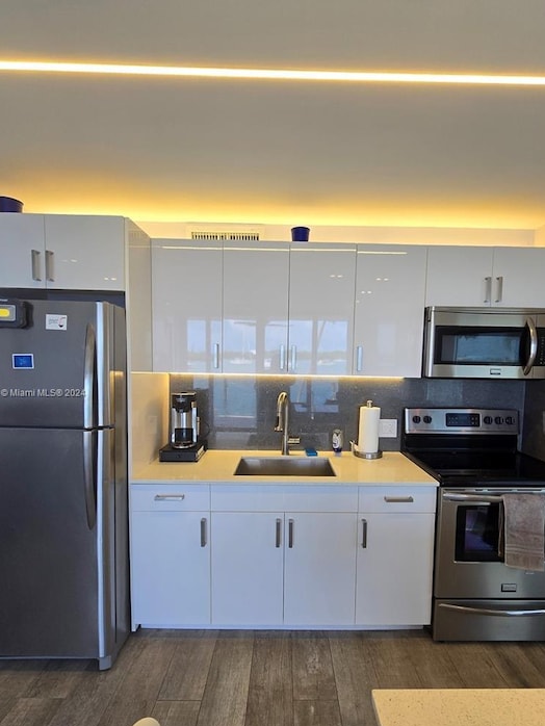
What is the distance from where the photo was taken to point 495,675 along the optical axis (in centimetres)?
179

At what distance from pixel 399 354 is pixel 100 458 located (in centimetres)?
182

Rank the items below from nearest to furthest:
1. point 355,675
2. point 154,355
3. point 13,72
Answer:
point 13,72 < point 355,675 < point 154,355

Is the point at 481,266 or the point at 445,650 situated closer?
the point at 445,650

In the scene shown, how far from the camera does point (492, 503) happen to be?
200 cm

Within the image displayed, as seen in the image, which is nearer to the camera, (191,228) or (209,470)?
(209,470)

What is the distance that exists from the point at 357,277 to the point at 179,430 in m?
1.50

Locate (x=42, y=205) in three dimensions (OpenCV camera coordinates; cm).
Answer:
(-151, -102, 265)

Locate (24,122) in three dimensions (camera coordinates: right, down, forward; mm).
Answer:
(-1019, -979, 1692)

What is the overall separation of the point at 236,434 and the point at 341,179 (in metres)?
1.72

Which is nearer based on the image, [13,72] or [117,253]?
[13,72]

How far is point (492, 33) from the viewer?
1151 mm

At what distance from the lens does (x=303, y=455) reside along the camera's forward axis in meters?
2.59

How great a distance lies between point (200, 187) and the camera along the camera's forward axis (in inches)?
88.3

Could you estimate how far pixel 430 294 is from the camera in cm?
241

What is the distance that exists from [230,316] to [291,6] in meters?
1.50

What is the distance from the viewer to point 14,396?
6.09ft

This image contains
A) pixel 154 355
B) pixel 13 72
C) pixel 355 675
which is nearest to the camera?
pixel 13 72

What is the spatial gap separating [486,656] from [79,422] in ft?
8.08

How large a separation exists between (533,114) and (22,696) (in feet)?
11.0

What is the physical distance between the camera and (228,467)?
2.31 meters

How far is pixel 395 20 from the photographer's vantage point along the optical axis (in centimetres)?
112

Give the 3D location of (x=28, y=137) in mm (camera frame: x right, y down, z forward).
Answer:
(-1076, -982, 1810)
